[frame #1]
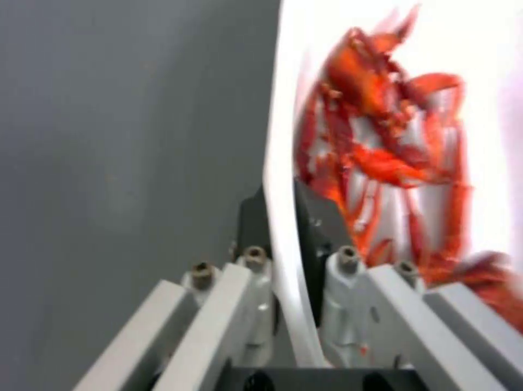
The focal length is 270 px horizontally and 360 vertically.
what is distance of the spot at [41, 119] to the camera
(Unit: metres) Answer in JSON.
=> {"estimate_m": 0.150}
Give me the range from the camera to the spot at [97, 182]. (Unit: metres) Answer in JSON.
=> {"estimate_m": 0.149}
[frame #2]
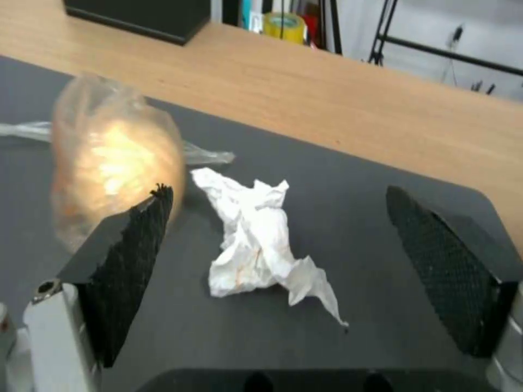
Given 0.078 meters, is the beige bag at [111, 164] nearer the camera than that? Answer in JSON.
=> {"estimate": false}
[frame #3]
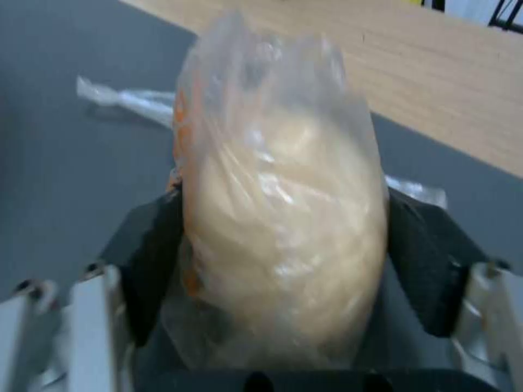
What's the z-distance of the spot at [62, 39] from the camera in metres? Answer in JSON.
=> {"estimate_m": 0.195}
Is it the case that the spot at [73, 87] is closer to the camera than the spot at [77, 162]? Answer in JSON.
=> {"estimate": false}
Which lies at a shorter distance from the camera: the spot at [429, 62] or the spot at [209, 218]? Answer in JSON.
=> {"estimate": "spot at [209, 218]"}
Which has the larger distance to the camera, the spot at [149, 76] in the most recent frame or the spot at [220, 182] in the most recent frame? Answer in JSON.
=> {"estimate": "spot at [149, 76] in the most recent frame"}
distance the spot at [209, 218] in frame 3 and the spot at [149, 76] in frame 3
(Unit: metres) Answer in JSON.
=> {"estimate_m": 0.120}
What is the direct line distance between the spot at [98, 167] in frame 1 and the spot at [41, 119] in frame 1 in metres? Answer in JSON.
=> {"estimate_m": 0.039}
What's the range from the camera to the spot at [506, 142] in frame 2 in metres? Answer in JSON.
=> {"estimate_m": 0.373}
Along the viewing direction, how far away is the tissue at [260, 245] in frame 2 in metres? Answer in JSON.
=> {"estimate_m": 0.173}
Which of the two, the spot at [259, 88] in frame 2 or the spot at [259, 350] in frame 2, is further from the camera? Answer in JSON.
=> {"estimate": "spot at [259, 88] in frame 2"}
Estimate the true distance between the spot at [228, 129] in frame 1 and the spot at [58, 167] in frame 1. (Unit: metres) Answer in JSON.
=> {"estimate_m": 0.099}
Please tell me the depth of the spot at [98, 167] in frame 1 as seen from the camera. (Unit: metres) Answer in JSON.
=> {"estimate_m": 0.151}
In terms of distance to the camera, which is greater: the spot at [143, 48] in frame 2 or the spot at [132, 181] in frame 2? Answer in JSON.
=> {"estimate": "spot at [143, 48] in frame 2"}
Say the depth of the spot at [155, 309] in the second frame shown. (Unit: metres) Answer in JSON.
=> {"estimate_m": 0.163}
